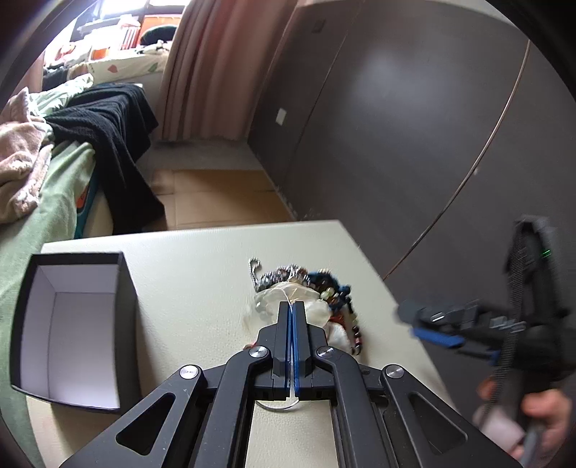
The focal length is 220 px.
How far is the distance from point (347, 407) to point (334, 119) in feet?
3.072

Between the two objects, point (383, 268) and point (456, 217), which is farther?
point (383, 268)

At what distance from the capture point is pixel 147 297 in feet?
0.565

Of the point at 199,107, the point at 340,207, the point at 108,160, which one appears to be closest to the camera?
the point at 108,160

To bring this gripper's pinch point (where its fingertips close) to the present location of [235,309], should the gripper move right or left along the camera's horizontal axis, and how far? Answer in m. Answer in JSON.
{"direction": "left", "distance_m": 0.051}

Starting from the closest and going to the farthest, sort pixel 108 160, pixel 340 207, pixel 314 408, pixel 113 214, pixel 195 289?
pixel 314 408, pixel 195 289, pixel 108 160, pixel 113 214, pixel 340 207

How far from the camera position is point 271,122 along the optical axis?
119.3 cm

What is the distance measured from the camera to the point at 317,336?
0.096 metres

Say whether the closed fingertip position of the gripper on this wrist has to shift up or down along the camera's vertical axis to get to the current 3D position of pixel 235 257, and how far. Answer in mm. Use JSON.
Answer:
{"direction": "up", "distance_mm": 27}

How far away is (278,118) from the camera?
1.134 meters

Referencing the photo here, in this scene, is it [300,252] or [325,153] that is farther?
[325,153]

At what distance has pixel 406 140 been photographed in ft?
1.760

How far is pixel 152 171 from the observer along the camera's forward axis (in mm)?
993

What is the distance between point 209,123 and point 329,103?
87.2 centimetres

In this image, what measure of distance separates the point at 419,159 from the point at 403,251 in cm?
27.9

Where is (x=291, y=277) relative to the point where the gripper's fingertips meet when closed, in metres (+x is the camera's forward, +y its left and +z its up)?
(0.078, -0.001, 0.009)

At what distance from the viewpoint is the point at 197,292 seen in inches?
7.73

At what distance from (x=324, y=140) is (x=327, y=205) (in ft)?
0.922

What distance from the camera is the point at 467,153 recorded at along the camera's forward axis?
0.385 m

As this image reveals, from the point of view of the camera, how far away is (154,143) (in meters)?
1.165

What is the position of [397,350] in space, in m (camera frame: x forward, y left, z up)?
(0.217, -0.125, -0.116)

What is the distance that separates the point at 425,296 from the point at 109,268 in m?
0.686

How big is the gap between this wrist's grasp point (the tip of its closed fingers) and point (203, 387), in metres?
0.076

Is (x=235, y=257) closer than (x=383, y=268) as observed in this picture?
Yes

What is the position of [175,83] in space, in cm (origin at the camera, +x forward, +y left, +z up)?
(89.5, 67.2, 98.2)

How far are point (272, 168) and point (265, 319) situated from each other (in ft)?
3.966

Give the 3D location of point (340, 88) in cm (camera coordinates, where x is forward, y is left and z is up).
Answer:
(70.9, -20.6, 65.7)
